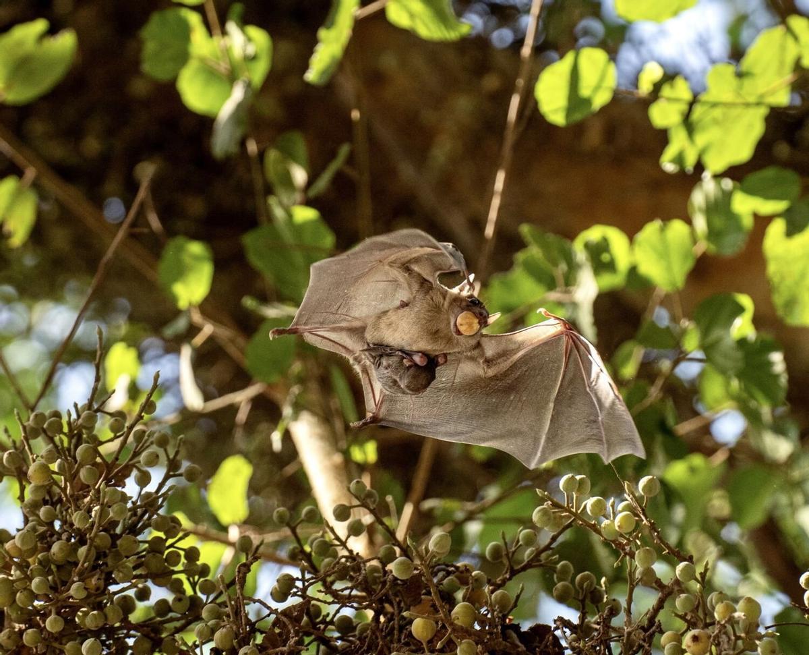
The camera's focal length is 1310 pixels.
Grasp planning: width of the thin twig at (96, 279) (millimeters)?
5 millimeters

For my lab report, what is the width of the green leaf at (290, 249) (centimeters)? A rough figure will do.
8 centimeters

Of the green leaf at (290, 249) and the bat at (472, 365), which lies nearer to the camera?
The bat

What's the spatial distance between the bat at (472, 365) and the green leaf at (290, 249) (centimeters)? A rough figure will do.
34 centimeters

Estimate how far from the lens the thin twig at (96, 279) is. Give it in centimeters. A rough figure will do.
130 centimeters

